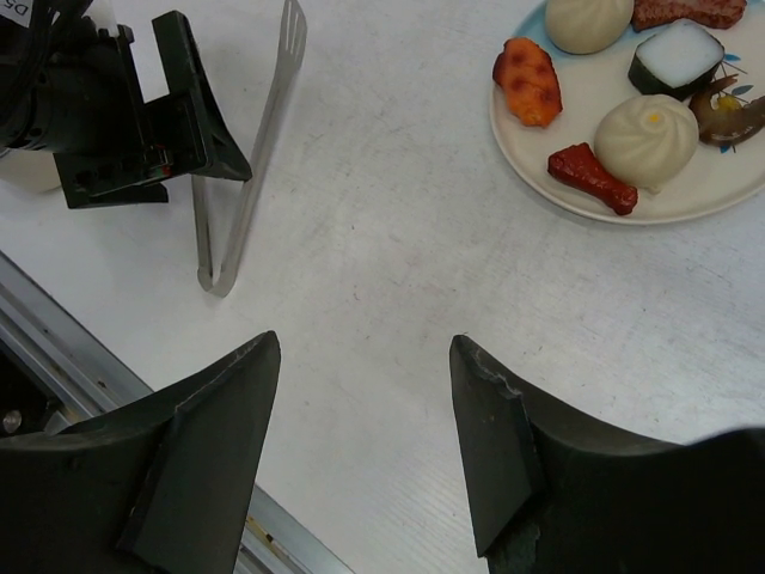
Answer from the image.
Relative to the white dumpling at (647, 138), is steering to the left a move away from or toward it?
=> away from
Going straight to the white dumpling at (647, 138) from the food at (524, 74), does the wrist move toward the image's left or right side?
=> right
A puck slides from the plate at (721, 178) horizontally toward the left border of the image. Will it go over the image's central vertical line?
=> yes
